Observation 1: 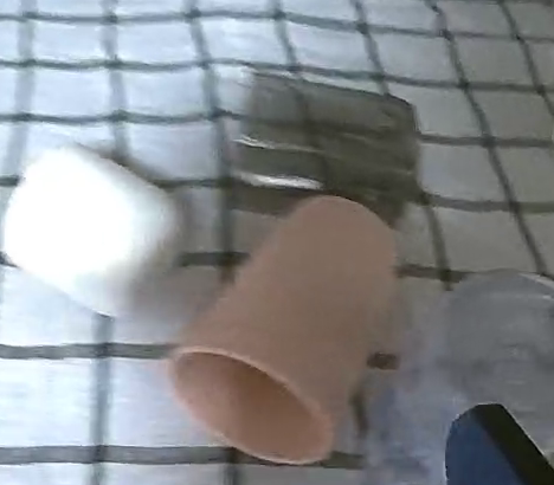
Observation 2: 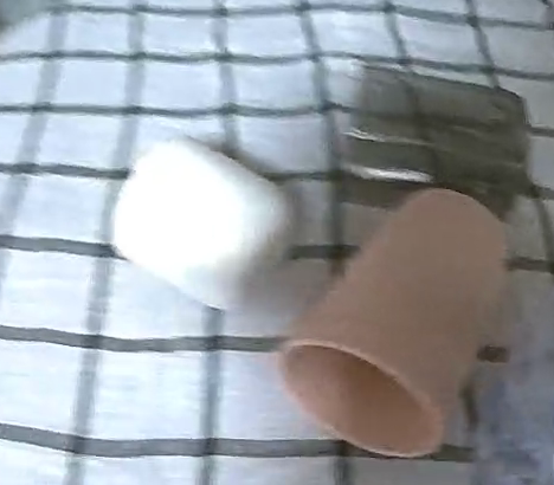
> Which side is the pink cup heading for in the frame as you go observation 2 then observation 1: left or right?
Left.
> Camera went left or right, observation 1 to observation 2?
Left.
